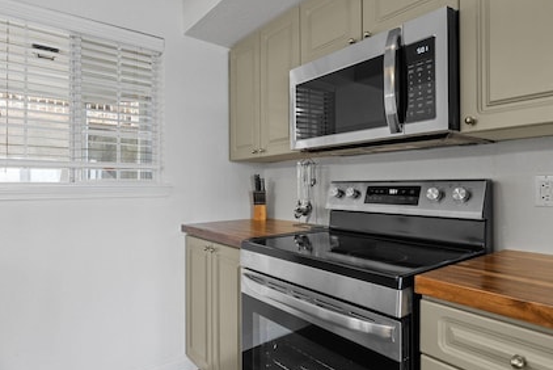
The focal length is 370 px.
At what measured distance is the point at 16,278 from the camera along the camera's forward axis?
6.12 feet

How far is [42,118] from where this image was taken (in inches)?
77.2

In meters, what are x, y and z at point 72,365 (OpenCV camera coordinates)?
(-1.13, 1.00, 2.04)

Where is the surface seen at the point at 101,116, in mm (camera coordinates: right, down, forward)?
(-1037, -407, 2175)

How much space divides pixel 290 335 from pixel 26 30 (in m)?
2.01

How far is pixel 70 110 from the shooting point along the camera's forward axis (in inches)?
80.9

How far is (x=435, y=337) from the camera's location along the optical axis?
1.03 m

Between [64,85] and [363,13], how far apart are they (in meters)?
1.63

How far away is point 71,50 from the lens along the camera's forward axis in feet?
6.78

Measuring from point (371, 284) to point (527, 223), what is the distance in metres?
0.74

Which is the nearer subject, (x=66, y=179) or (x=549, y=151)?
(x=549, y=151)

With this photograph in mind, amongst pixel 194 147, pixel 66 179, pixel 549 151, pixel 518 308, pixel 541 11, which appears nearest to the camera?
pixel 518 308

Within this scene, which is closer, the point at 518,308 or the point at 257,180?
the point at 518,308

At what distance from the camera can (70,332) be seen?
79.9 inches

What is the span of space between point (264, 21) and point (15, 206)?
1703 mm

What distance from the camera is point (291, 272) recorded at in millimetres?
1415

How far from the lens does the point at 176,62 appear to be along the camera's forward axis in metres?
2.41

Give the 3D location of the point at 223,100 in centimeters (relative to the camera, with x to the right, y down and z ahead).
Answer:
(-38, -60, 264)

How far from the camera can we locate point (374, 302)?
111cm

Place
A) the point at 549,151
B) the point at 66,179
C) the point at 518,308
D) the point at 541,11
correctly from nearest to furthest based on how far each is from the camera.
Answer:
the point at 518,308, the point at 541,11, the point at 549,151, the point at 66,179

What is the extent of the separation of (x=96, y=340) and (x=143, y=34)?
185cm

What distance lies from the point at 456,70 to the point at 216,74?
171 cm
